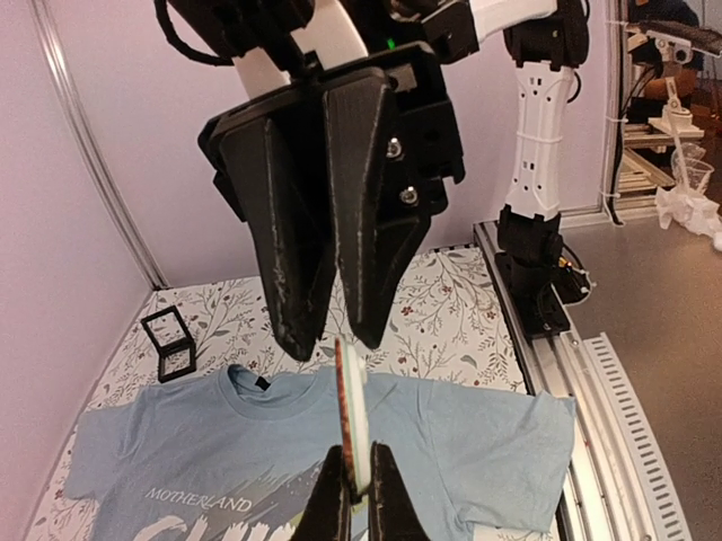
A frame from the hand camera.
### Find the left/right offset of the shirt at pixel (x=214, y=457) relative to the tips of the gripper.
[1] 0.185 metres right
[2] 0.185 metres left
[2]

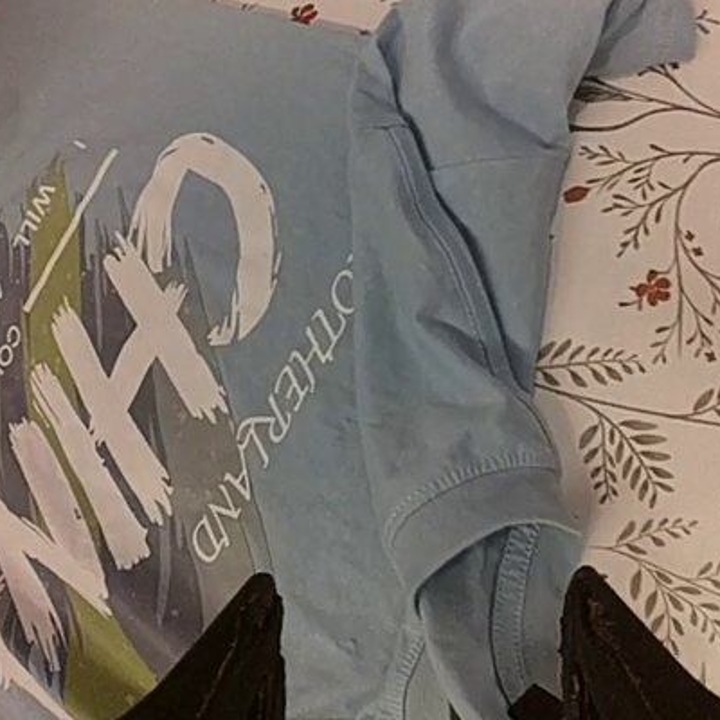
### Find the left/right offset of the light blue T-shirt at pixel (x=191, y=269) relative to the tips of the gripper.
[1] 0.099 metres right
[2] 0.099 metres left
[2]

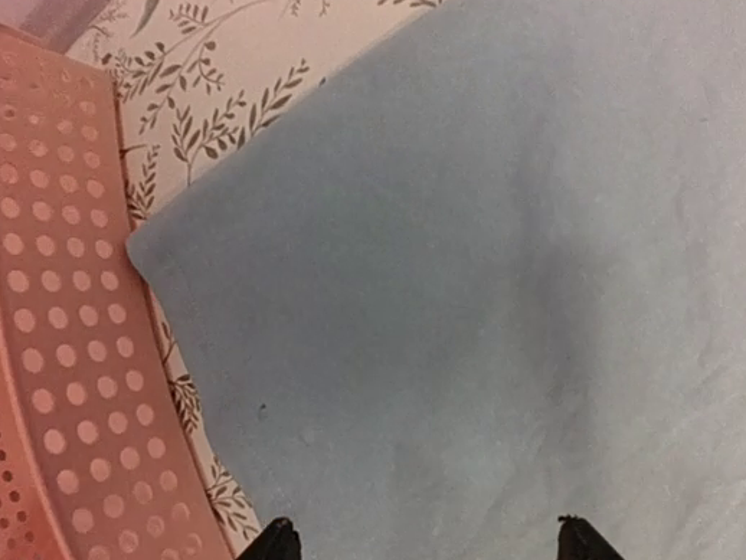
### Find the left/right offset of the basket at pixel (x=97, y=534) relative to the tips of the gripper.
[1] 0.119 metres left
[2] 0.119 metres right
[1]

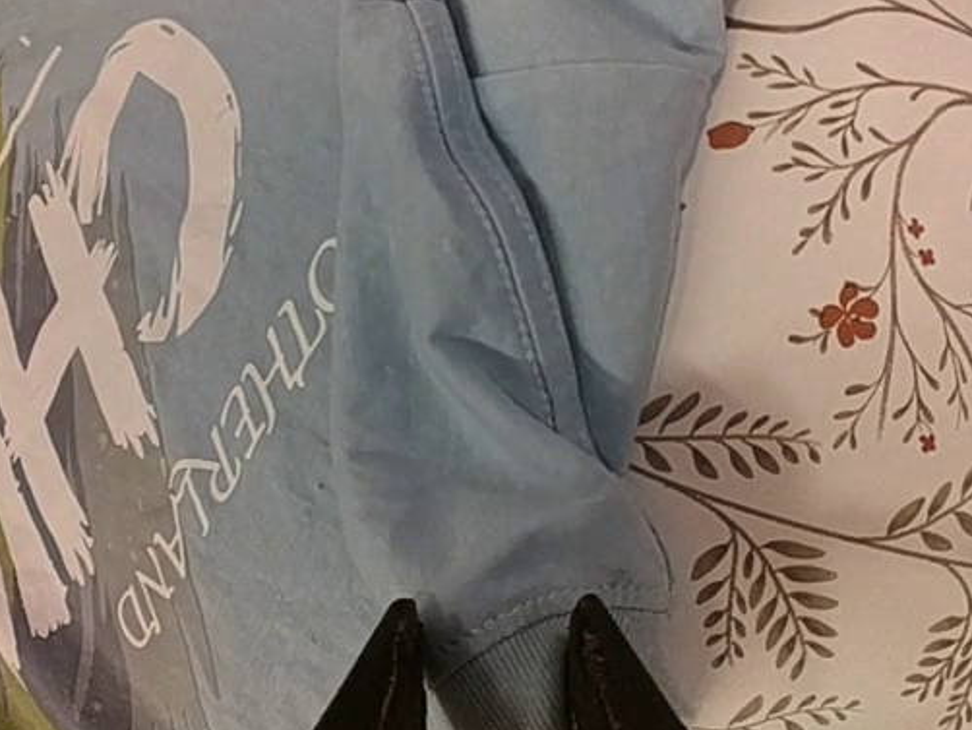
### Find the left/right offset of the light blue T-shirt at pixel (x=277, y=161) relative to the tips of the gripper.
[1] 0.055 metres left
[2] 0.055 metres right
[1]

